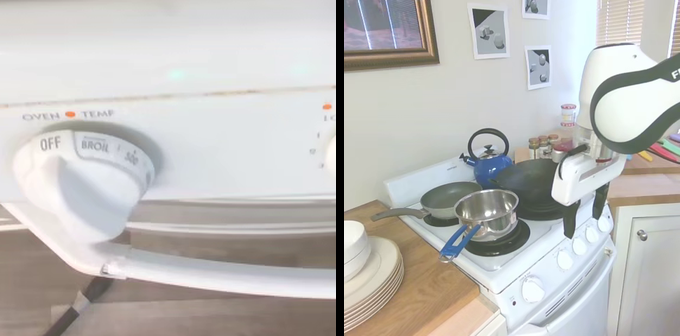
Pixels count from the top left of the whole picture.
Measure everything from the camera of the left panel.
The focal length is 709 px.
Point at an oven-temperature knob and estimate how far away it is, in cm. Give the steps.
Position in the image: (85, 171)
Edges: (26, 143), (133, 209)
Apparent size = √((133 − 26)² + (209 − 143)²) = 126 px
Actual size ≈ 5.5 cm
Distance = focal length × actual size ÷ apparent size = 709 × 5.5 ÷ 126 = 30.9 cm
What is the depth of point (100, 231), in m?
0.307
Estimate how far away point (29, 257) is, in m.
1.221
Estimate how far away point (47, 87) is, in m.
0.274
